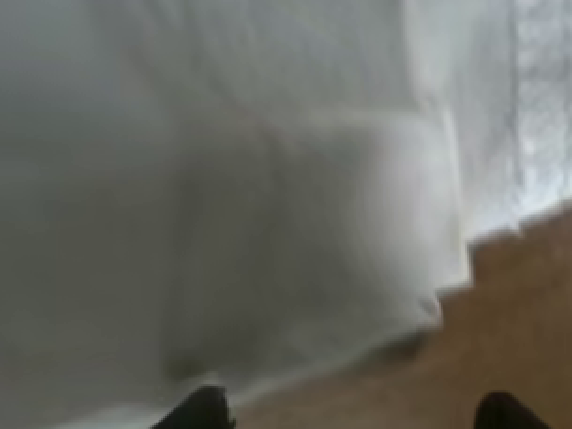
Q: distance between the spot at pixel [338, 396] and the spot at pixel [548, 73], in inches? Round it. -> 3
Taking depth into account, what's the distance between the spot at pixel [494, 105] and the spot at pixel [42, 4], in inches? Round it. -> 2
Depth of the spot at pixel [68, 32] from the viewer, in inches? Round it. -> 3
